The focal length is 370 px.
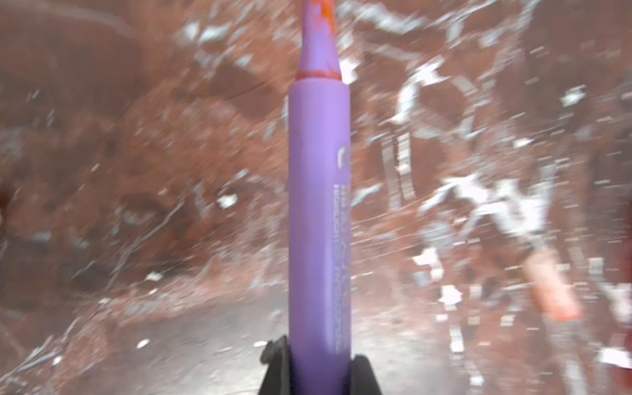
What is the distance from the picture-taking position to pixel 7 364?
0.487 feet

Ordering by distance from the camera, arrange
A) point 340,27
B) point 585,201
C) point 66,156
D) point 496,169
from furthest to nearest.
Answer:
point 585,201 > point 496,169 > point 340,27 > point 66,156

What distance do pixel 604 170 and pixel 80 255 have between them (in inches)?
11.69

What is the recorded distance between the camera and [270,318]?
176 mm

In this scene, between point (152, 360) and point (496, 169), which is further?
point (496, 169)

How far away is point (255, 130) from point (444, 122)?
104 mm

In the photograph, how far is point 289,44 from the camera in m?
0.175

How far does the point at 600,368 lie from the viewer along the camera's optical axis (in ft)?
0.776

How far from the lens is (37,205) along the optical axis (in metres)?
0.149

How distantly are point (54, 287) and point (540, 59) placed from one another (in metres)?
0.275

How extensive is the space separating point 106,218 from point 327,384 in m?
0.119

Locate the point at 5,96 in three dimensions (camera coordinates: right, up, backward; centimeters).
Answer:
(-12.1, 3.7, -14.4)

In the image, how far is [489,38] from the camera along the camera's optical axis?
20.8 cm

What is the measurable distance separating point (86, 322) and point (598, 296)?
283mm

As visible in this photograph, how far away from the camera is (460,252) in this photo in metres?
0.205

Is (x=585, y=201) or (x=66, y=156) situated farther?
(x=585, y=201)

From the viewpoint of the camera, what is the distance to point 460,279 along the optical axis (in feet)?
0.674

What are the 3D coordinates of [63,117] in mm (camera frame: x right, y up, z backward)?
(-102, 31, -150)

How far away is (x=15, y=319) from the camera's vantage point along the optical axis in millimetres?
148

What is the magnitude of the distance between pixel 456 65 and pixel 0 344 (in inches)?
9.42

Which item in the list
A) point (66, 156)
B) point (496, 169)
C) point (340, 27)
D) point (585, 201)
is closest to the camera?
point (66, 156)

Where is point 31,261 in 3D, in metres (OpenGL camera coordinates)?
(-0.111, -0.023, -0.149)

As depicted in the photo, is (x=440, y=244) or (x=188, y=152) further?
(x=440, y=244)
